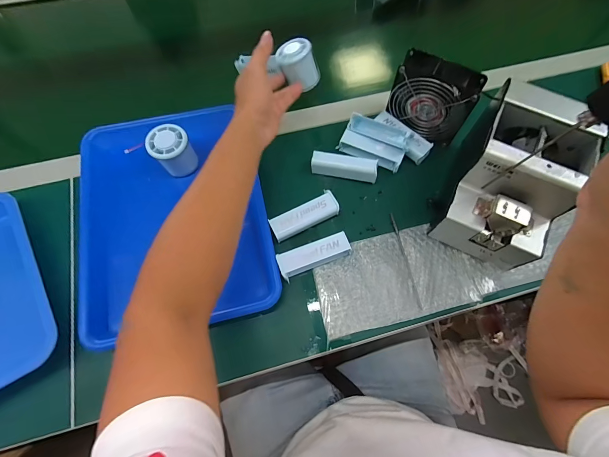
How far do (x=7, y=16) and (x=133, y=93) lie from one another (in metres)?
0.349

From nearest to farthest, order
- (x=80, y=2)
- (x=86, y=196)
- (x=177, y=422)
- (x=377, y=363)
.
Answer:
1. (x=177, y=422)
2. (x=86, y=196)
3. (x=377, y=363)
4. (x=80, y=2)

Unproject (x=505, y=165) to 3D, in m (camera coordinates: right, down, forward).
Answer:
(0.224, -0.070, 0.332)

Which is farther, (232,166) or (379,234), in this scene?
(379,234)

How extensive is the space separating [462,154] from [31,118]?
3.937ft

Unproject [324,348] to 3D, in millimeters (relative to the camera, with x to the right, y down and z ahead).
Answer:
(29, 157, 407)

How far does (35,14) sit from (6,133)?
0.341m

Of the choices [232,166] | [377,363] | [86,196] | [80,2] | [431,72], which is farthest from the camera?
[80,2]

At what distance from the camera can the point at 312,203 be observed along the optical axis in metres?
0.456

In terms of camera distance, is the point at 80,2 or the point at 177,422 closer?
the point at 177,422

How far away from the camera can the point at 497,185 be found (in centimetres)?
39.0

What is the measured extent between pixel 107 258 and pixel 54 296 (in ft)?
0.239

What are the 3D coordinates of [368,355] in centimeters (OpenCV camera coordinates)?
(11.6, 22.6, 54.9)

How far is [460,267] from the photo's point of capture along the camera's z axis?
436 millimetres

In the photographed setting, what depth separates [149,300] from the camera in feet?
0.882

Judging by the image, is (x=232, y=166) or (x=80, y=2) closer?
(x=232, y=166)

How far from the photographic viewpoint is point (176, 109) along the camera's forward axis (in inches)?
49.77

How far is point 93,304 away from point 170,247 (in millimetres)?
211

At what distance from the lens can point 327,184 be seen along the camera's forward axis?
0.489m

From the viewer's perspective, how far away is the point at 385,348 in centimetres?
55.1

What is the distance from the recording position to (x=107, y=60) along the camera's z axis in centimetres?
109.0

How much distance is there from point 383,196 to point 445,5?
0.925 metres

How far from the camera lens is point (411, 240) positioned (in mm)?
451
